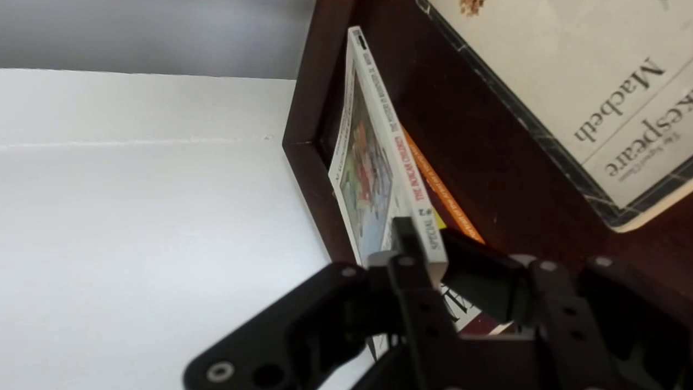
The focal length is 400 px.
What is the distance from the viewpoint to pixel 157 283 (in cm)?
33.3

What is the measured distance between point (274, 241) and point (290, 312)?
0.300 m

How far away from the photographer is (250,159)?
1.549 ft

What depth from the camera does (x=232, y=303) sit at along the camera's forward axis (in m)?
0.339

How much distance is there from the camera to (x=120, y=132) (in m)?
0.435

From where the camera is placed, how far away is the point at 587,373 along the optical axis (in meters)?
0.073

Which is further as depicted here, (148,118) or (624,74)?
(148,118)

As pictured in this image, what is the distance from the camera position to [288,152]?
0.430 meters

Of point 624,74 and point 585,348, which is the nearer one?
point 585,348

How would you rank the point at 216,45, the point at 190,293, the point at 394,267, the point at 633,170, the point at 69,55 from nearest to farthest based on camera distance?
the point at 394,267 < the point at 633,170 < the point at 190,293 < the point at 69,55 < the point at 216,45

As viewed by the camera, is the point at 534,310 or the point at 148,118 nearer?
the point at 534,310

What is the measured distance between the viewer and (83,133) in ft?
1.376

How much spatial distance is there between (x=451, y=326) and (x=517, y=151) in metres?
0.149

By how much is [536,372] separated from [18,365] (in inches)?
12.87

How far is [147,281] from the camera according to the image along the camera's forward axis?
1.091ft

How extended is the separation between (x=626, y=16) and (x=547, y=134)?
2.11 inches

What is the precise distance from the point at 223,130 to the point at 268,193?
0.109 metres

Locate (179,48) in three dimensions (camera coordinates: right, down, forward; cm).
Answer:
(-57.0, -49.9, 138.1)

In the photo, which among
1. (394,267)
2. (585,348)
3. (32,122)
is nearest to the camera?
(585,348)

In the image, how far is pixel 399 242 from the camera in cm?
14.8

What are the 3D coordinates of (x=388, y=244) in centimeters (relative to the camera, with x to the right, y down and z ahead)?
(2.0, 2.4, 19.1)

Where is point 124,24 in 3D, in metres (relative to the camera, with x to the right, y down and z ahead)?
(-0.687, -0.525, 1.254)

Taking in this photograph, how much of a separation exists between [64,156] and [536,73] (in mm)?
418
